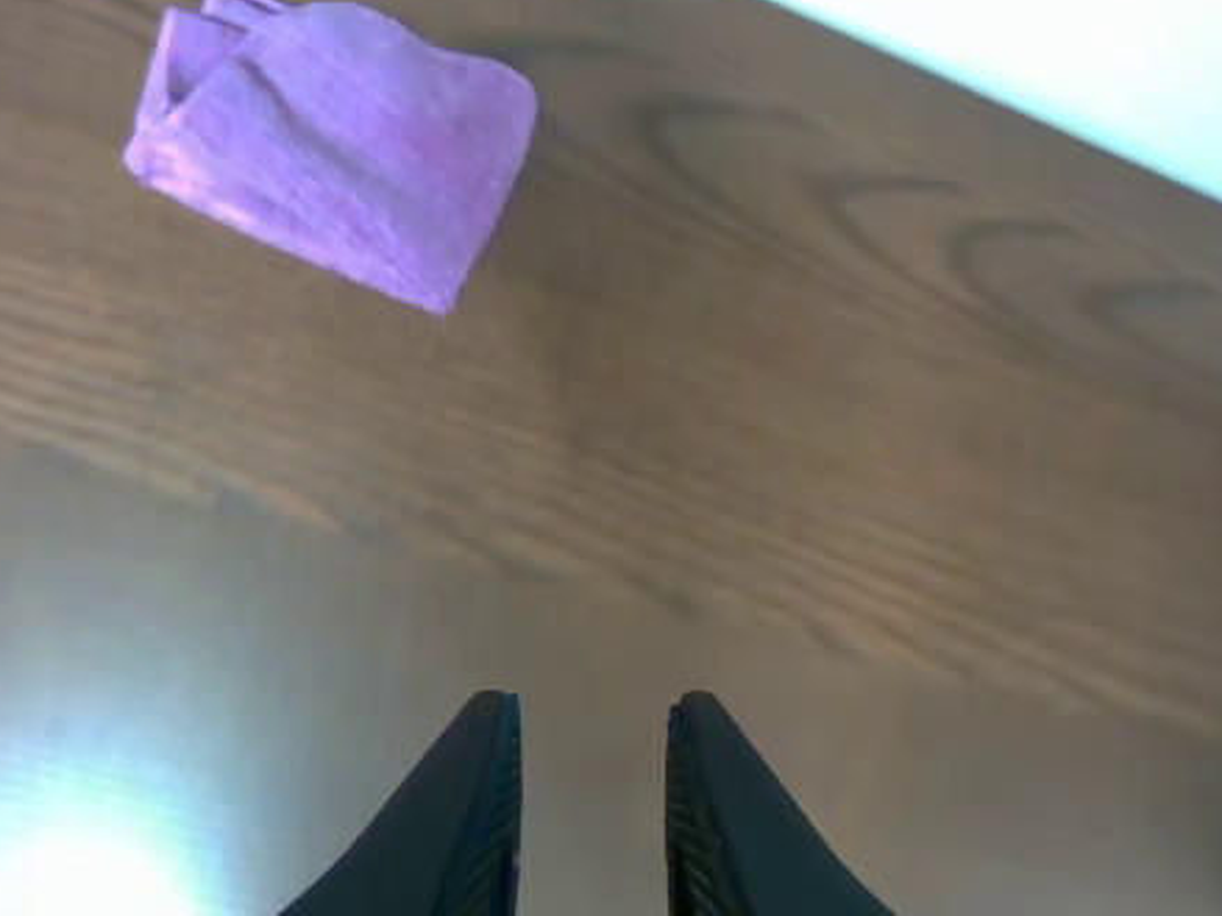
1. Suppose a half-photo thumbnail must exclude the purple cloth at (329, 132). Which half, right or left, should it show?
right
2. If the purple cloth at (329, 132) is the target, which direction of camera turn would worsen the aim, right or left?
right
